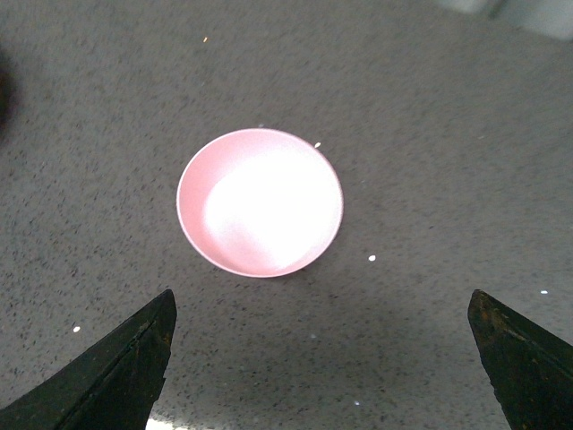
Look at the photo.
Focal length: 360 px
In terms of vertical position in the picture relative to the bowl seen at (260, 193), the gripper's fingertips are further down.
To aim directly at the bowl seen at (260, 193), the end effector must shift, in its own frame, down.
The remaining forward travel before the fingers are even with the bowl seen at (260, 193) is 204 mm.
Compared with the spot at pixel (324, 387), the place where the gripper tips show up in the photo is higher.
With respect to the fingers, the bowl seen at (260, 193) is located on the left.
